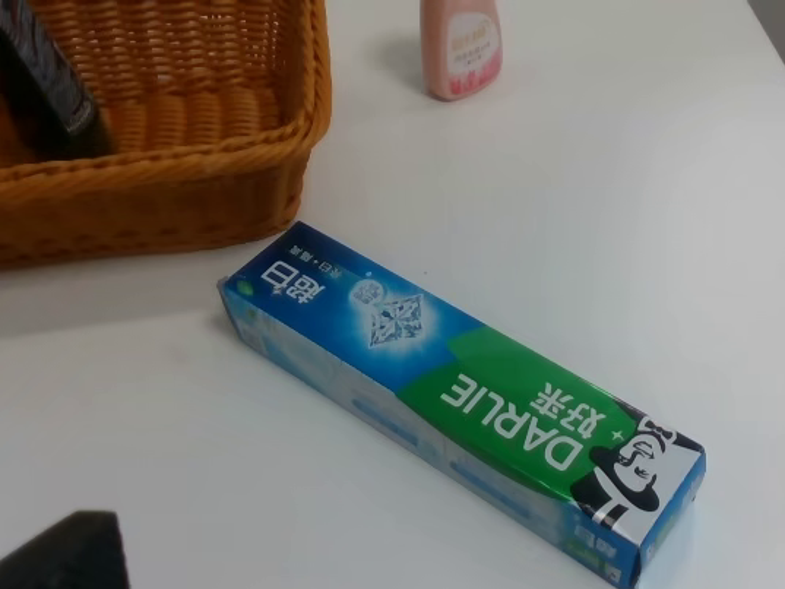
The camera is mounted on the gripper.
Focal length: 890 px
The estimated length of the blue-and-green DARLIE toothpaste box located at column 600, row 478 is 23.4cm.
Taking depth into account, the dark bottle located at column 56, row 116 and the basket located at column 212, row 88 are 10.8cm apart.
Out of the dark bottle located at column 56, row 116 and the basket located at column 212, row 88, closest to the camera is the dark bottle.
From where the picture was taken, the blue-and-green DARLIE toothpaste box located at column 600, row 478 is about 36.1cm away.
